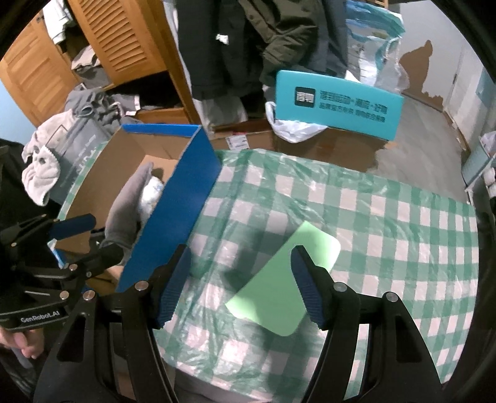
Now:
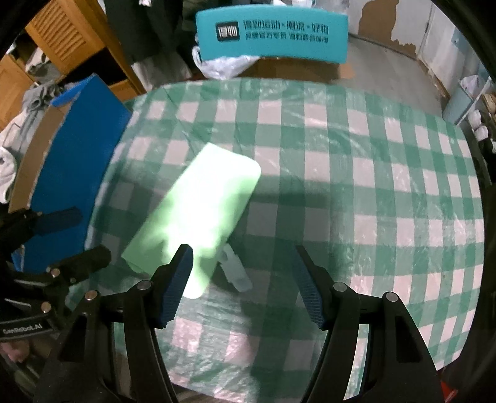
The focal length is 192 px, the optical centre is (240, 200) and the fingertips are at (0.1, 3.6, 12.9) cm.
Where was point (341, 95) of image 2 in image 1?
[396, 189]
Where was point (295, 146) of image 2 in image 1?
[363, 230]
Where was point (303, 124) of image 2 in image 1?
[370, 212]
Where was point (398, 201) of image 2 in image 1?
[419, 270]
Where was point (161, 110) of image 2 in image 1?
[259, 177]
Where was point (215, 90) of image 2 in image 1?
[308, 170]
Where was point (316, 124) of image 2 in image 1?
[378, 213]
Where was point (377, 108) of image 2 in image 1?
[417, 199]
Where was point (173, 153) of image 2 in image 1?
[274, 223]
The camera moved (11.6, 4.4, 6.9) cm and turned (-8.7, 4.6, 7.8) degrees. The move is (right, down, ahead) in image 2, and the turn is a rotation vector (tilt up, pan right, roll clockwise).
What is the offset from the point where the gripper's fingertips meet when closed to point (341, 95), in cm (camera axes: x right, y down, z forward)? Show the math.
In image 1: (396, 189)
Lens distortion: too large to triangulate
Depth by eye ~ 20.3 cm
Right of the camera ~ 13.7 cm
Down from the camera ~ -14.2 cm
Offset = (right, down, depth) - fingertips = (13.7, -14.2, 20.3) - (0.1, 3.6, 12.9) = (13.6, -17.8, 7.4) cm
Between the fingers? no
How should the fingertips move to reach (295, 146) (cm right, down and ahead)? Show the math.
In image 1: (363, 230)
Lens distortion: too large to triangulate
Depth by eye ~ 21.1 cm
Right of the camera ~ 6.5 cm
Down from the camera ~ -6.3 cm
Offset = (right, down, depth) - fingertips = (6.5, -6.3, 21.1) - (0.1, 3.6, 12.9) = (6.4, -9.9, 8.2) cm
Between the fingers? no
